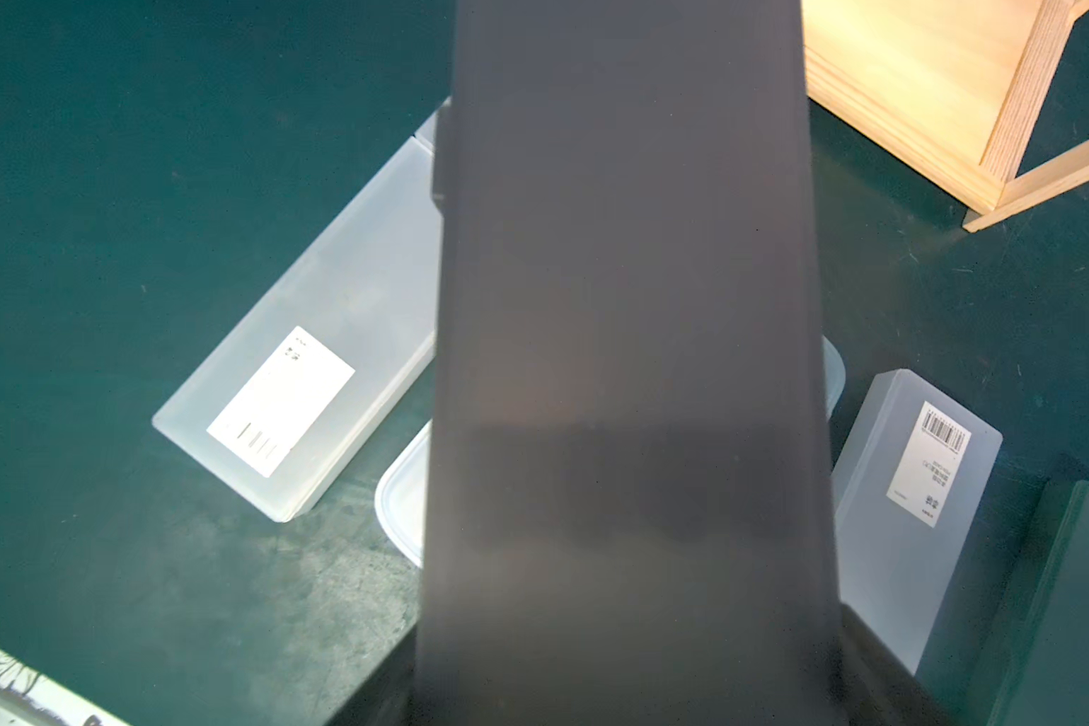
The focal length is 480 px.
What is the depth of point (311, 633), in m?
0.229
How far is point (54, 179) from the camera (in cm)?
23.6
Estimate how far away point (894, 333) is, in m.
0.302
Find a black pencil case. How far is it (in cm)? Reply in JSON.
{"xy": [627, 338], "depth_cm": 8.6}
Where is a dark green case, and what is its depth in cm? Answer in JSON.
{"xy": [1070, 632], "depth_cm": 27.2}
